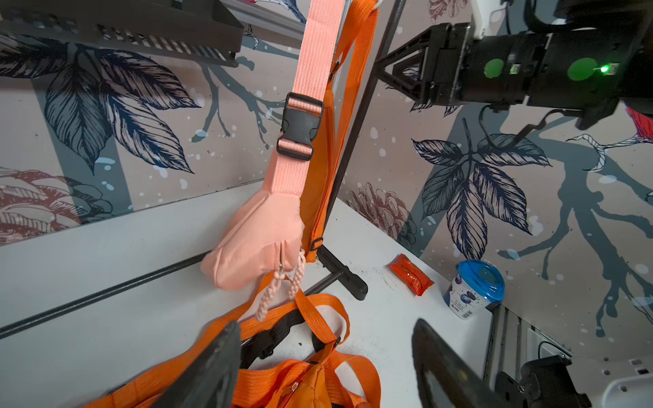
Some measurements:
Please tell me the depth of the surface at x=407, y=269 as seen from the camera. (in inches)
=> It's 22.4in away.
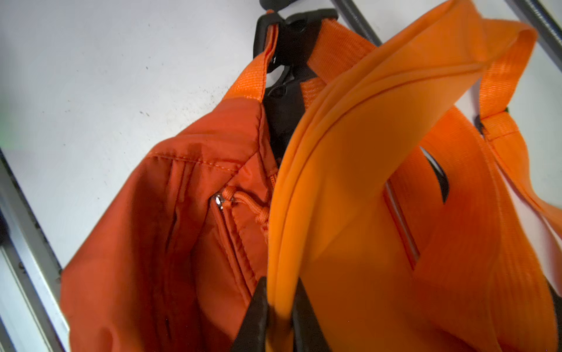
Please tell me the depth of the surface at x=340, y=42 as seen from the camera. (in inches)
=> It's 5.8in away.
